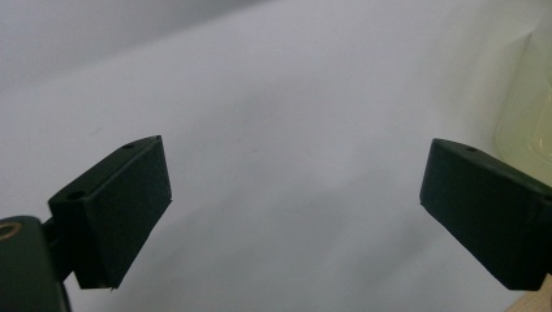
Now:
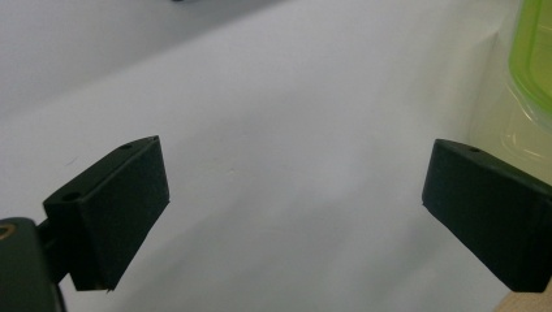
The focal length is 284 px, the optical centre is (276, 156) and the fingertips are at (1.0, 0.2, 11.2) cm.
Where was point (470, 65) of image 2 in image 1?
[501, 65]
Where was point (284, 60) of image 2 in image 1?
[310, 46]
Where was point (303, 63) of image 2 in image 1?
[330, 51]
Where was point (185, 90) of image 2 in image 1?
[207, 69]
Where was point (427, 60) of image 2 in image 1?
[456, 58]
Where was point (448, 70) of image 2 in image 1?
[477, 70]
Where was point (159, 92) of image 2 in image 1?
[181, 70]
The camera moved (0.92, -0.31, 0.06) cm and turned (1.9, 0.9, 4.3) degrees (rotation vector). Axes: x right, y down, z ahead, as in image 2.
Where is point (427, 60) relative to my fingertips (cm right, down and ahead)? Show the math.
Match in image 1: (456, 58)
Lens distortion: small, but the point shifts too little to triangulate reliably
Depth ≈ 17.8 cm
Right of the camera ≈ 9.6 cm
Down from the camera ≈ -6.1 cm
From the fingertips = (right, down, depth) − fingertips = (9.6, -6.1, 17.8) − (1.0, 0.2, 11.2) = (8.6, -6.3, 6.6) cm
Between the fingers? no
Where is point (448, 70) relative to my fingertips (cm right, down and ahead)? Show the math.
Match in image 1: (477, 70)
Lens distortion: small
Without the rotation = (477, 70) rotated by (-1.9, -0.9, -4.3) degrees = (462, 67)
Parallax in x = 462 − 448 = 14 px
Pixels from centre = 462 − 276 = 186 px
Depth = (focal length × move right − pixels from centre × move ahead) / parallax = (284 × 0.92 − 186 × 0.06) / 14 = (261.28 − 11.16) / 14 = 250.12 / 14 = 17.9 cm
Right of the camera ≈ 11.0 cm
Down from the camera ≈ -5.5 cm
From the fingertips = (right, down, depth) − fingertips = (11.0, -5.5, 17.9) − (1.0, 0.2, 11.2) = (10.0, -5.7, 6.7) cm
Between the fingers? no
